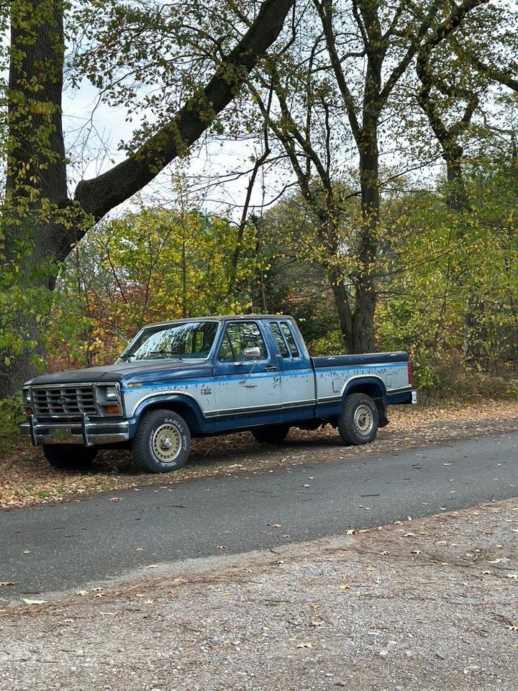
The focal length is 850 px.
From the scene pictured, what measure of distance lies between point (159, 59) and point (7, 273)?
6.65m

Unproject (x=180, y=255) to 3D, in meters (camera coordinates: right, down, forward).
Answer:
(-1.47, -1.67, 15.84)

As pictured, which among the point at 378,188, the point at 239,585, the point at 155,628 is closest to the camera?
the point at 155,628

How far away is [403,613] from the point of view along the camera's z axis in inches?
198

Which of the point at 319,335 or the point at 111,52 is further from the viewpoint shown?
the point at 319,335

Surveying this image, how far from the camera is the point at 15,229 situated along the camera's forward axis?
12.1 m

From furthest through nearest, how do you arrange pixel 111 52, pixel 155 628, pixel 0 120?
pixel 111 52 > pixel 0 120 > pixel 155 628

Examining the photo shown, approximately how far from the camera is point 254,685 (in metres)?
4.02

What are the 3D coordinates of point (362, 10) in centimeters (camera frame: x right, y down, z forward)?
(245, -796, 2022)

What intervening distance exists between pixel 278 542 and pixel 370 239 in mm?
14081

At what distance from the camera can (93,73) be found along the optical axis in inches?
619

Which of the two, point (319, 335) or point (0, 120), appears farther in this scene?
point (319, 335)

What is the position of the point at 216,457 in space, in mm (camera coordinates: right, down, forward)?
(-623, 1657, 12602)

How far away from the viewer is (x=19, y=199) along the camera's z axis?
11.6 meters

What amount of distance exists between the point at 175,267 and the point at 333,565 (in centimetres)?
1047

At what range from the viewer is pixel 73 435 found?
10.6m

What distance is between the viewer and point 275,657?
436 cm

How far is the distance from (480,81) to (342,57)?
3.44 metres

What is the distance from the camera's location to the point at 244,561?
6.35 meters

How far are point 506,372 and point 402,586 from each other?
60.3 feet

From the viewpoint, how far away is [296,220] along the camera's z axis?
20.4 metres

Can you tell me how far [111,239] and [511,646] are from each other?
488 inches

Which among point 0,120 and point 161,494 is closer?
point 161,494
